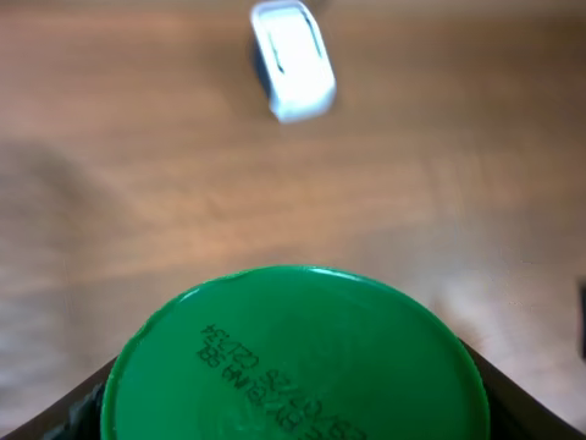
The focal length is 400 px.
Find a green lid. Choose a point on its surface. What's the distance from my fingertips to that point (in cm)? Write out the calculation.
Where the fingertips would meet: pixel (294, 361), depth ≈ 9.5 cm
Green lid: pixel (293, 353), depth ≈ 7.5 cm
Ahead = object depth - fingertip depth = 7.5 - 9.5 = -2.0 cm
Right of the fingertips ≈ 0.0 cm
Down from the fingertips ≈ -0.9 cm
Distance = √(ahead² + right² + down²) = √((-2.0)² + 0.0² + (-0.9)²) = 2.2 cm
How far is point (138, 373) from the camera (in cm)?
7.0
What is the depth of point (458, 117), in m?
0.657
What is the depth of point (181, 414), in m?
0.065
